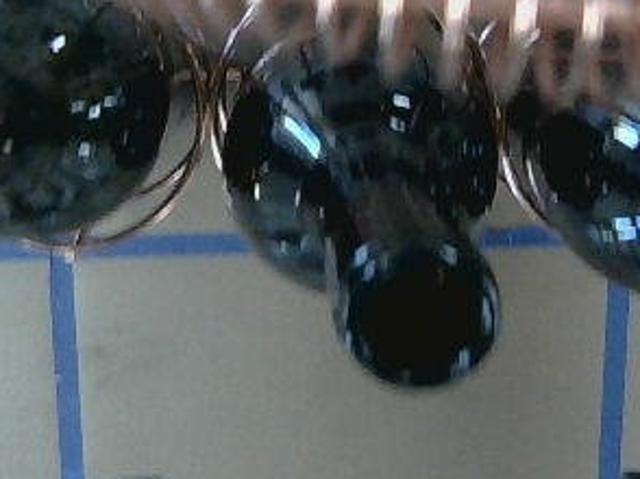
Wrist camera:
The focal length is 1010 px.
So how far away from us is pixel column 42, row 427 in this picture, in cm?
About 44.5 centimetres
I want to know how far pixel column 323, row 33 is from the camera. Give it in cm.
About 8.7 centimetres
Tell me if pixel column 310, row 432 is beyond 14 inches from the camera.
Yes
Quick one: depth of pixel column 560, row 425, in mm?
About 456 millimetres
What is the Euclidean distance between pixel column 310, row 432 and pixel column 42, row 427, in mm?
About 116 millimetres
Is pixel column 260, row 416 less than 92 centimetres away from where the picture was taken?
Yes
